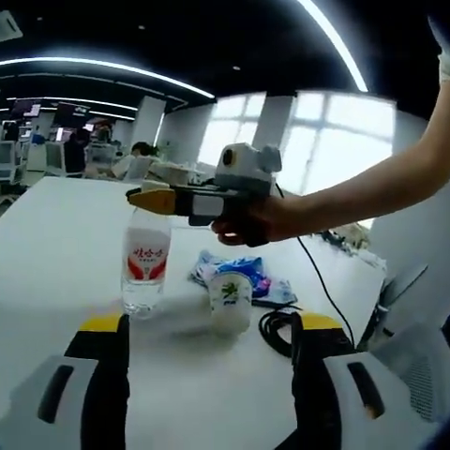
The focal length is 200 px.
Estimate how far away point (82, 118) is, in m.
2.379
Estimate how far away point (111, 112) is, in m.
4.854
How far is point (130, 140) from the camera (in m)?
5.189
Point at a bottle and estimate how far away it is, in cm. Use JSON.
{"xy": [148, 232], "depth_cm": 20.7}
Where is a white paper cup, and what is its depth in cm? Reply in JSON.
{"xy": [232, 290], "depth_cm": 27.4}
